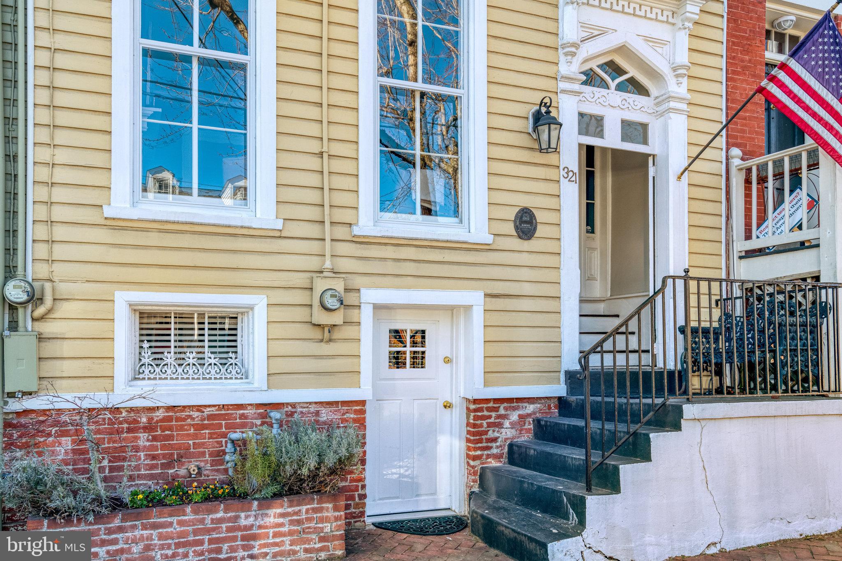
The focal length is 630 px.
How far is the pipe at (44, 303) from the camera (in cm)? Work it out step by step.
Endpoints: (45, 281), (40, 319)
Physical size ≈ 27.1 cm
Size in the image = √((45 − 40)² + (319 − 281)²) = 38 px
Distance from the camera = focal length × physical size ÷ size in the image = 630 × 27.1 ÷ 38 = 449.3 cm
